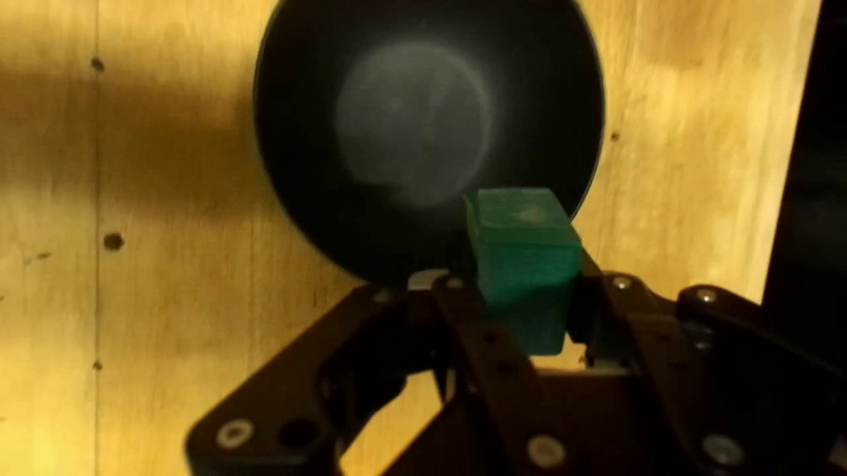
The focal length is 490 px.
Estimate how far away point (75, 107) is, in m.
0.253
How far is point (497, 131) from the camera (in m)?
0.299
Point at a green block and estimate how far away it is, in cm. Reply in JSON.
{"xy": [527, 277], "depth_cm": 14.2}
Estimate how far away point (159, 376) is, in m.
0.278
